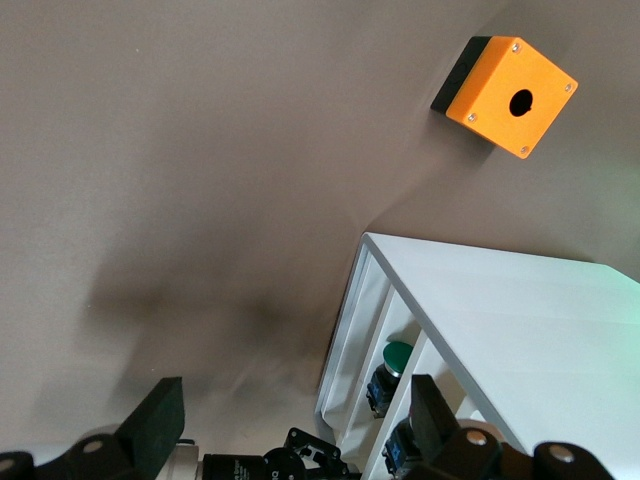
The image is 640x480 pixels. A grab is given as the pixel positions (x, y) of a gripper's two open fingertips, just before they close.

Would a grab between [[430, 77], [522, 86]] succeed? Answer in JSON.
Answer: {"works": false, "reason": "finger_hits_object"}

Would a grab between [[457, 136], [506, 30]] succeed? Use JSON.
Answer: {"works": true}

